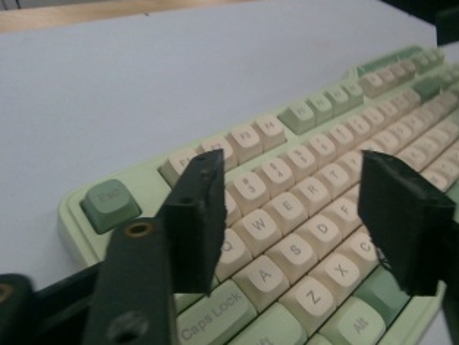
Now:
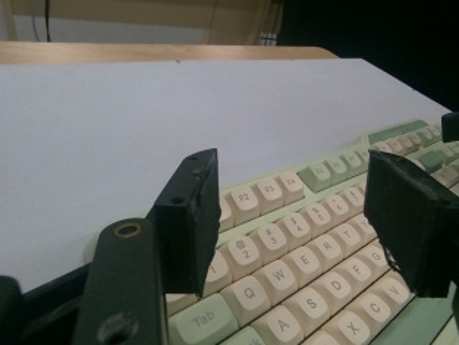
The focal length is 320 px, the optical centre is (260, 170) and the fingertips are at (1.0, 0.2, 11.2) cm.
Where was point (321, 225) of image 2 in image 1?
[305, 168]
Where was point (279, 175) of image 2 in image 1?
[255, 121]
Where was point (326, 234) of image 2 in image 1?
[311, 176]
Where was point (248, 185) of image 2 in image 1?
[221, 135]
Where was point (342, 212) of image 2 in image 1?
[328, 151]
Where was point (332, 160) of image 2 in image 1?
[315, 98]
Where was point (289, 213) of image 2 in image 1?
[268, 158]
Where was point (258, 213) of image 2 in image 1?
[235, 163]
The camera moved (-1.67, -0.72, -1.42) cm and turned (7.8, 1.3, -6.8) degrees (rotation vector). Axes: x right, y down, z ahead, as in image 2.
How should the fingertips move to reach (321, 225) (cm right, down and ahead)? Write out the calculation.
Match in image 1: (305, 168)
Lens distortion: small
With the camera's turn undone = (305, 168) rotated by (-7.8, -1.3, 6.8) degrees = (295, 217)
Shift in x = 295 - 321 = -26 px
Pixels from centre = 295 - 260 = 35 px
Depth = (focal length · move right - pixels from centre · move ahead) / shift = (320 · (-1.67) - 35 · (-1.42)) / (-26) = (-534.4 - (-49.7)) / (-26) = -484.7 / (-26) = 18.6 cm
Right of the camera = (x - centre x) · depth / focal length = (321 - 260) · 18.6 / 320 = 3.5 cm
Down from the camera = (y - centre y) · depth / focal length = (225 - 170) · 18.6 / 320 = 3.2 cm
Offset = (right, down, depth) - fingertips = (3.5, 3.2, 18.6) - (1.0, 0.2, 11.2) = (2.5, 3.0, 7.4) cm
Between the fingers? no
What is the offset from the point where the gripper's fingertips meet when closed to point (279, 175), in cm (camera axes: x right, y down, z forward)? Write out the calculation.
Match in image 1: (255, 121)
Lens distortion: small
With the camera's turn undone = (255, 121) rotated by (-7.8, -1.3, 6.8) degrees = (251, 164)
Shift in x = 251 - 279 = -28 px
Pixels from centre = 251 - 260 = -9 px
Depth = (focal length · move right - pixels from centre · move ahead) / shift = (320 · (-1.67) - (-9) · (-1.42)) / (-28) = (-534.4 - 12.78) / (-28) = -547.18 / (-28) = 19.5 cm
Right of the camera = (x - centre x) · depth / focal length = (279 - 260) · 19.5 / 320 = 1.2 cm
Down from the camera = (y - centre y) · depth / focal length = (175 - 170) · 19.5 / 320 = 0.3 cm
Offset = (right, down, depth) - fingertips = (1.2, 0.3, 19.5) - (1.0, 0.2, 11.2) = (0.2, 0.1, 8.3) cm
Between the fingers? no
